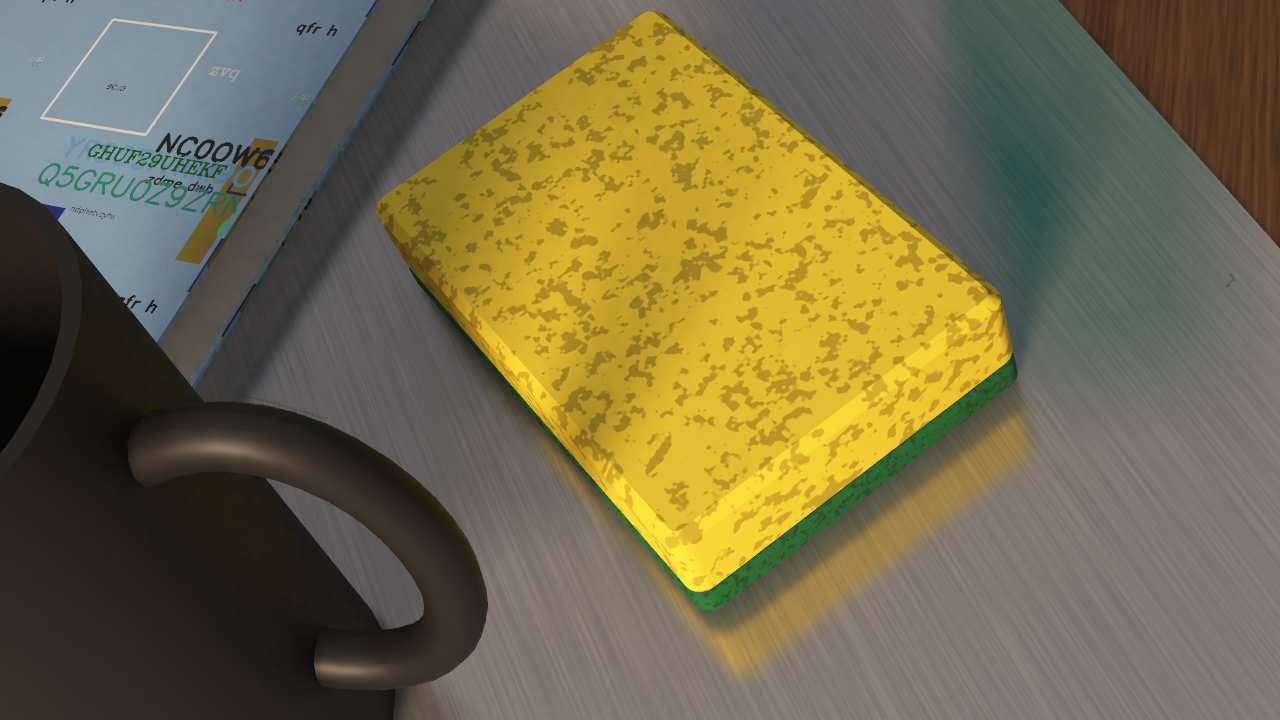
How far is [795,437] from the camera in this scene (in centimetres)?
32.4

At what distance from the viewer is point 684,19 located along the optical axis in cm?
43.0

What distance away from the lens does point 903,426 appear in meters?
0.335

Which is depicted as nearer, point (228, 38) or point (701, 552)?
point (701, 552)

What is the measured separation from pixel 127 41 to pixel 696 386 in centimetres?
19.4

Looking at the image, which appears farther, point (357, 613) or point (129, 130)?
point (129, 130)

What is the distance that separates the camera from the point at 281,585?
1.009 feet

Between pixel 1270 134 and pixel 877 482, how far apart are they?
0.104 m

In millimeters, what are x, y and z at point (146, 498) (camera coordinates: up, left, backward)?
(-20, 70, -272)

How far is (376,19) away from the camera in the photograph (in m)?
0.441

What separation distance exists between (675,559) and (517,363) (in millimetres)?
52

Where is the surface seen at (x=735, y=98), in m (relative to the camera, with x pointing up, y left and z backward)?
(0.051, -0.019, -0.375)

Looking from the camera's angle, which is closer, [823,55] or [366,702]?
[366,702]

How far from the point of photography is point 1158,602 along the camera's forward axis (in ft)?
1.034

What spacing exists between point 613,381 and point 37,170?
169mm

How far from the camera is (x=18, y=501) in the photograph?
25.0cm

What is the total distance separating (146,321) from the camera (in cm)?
39.7
